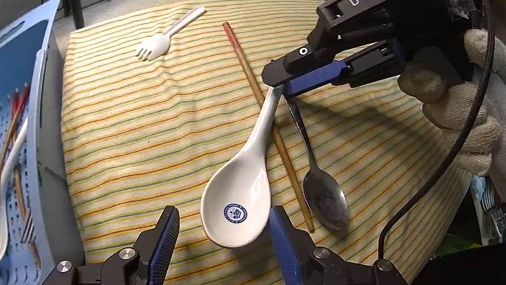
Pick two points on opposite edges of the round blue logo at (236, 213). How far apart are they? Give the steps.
Actual size: about 1.4 cm
Endpoints: (223, 213), (247, 213)
Size in the image = 247 - 223 = 24 px
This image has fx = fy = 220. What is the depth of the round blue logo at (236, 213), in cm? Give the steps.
Depth = focal length * actual size / size in the image = 220 * 1.4 / 24 = 12.8 cm
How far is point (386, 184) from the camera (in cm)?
15.7
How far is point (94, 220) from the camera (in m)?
0.13
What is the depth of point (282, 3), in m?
0.26
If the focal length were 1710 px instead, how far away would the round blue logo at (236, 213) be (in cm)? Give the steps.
Depth = focal length * actual size / size in the image = 1710 * 1.4 / 24 = 99.8 cm
